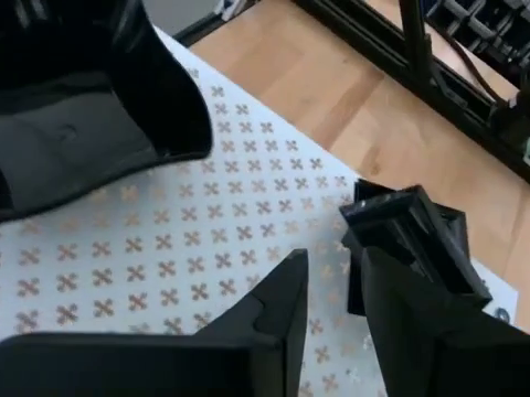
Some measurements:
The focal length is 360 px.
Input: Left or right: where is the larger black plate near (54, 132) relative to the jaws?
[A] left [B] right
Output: [A]
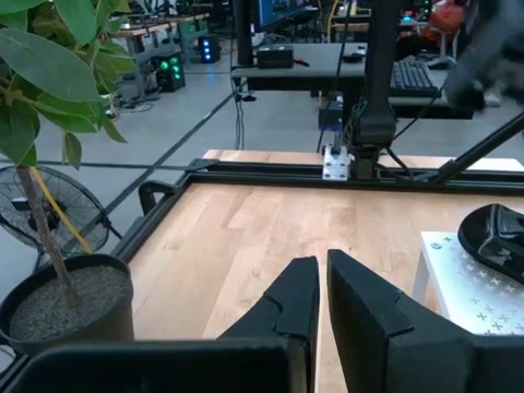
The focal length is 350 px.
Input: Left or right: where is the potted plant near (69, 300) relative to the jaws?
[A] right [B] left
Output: [B]
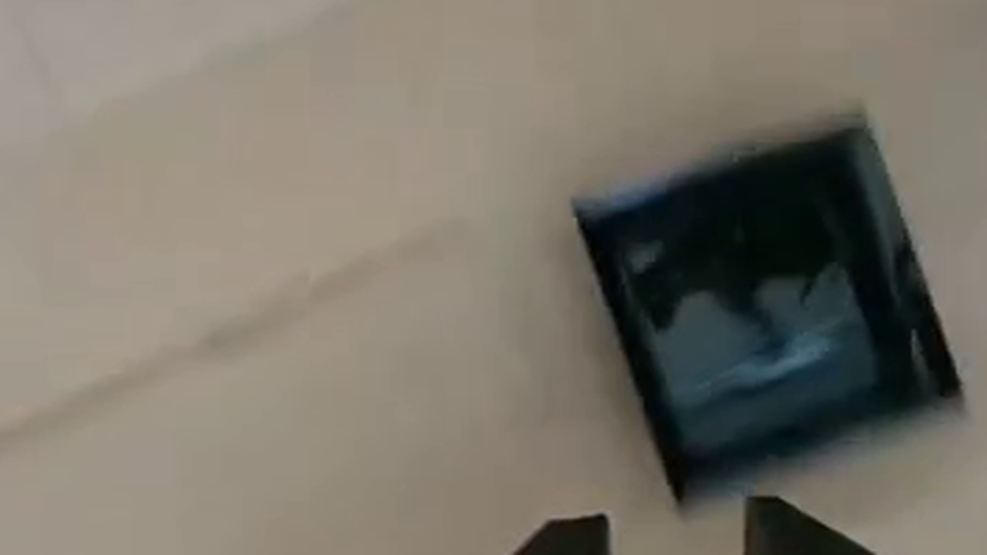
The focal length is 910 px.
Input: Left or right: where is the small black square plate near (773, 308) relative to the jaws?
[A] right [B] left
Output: [A]
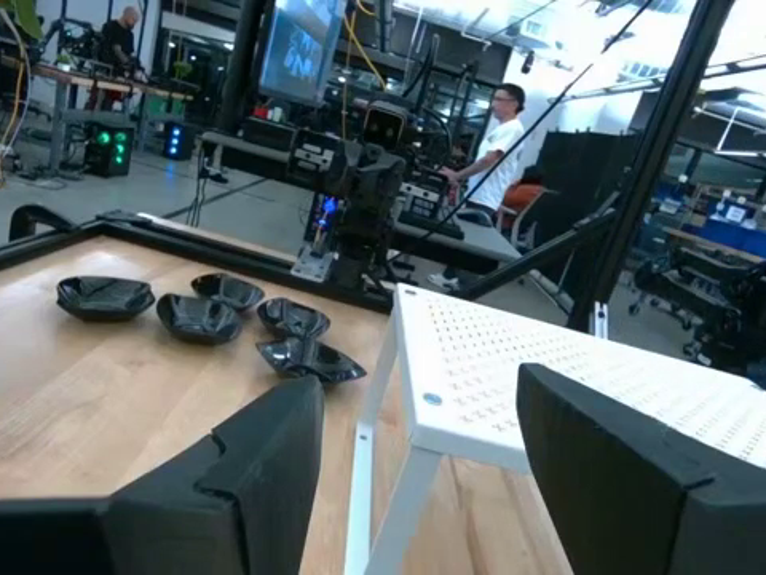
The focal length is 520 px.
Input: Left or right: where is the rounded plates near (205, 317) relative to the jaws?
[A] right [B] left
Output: [B]
